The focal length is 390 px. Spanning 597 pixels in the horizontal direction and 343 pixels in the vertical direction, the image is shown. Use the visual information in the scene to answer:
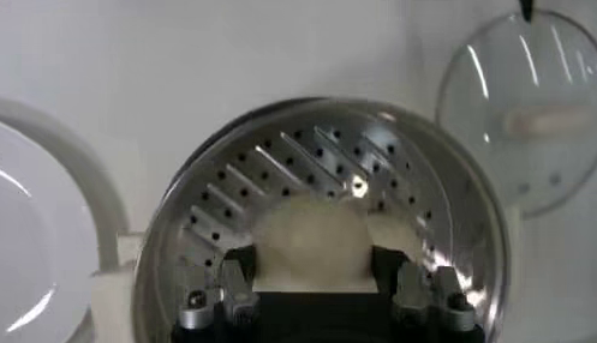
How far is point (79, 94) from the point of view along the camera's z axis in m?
0.434

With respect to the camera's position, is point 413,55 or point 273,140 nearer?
point 273,140

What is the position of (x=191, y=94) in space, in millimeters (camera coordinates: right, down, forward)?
(-126, -91, 459)

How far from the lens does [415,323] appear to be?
0.148m

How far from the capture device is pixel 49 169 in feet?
1.386

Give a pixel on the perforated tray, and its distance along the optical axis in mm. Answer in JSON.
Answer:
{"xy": [304, 161], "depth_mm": 351}

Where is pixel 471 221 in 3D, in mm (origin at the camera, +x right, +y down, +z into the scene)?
(158, 45, 360)

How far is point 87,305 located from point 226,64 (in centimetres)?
32.5

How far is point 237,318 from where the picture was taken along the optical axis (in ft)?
0.476

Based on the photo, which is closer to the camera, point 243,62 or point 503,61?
point 243,62

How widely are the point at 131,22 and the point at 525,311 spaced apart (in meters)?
0.688

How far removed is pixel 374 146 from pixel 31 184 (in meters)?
0.372

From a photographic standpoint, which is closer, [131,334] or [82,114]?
[131,334]

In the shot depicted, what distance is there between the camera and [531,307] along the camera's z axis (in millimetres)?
617

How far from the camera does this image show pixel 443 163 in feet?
1.144

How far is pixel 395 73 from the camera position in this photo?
0.508m

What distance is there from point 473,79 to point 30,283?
2.000ft

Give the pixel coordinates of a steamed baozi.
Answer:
(311, 242)

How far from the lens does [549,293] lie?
0.619m
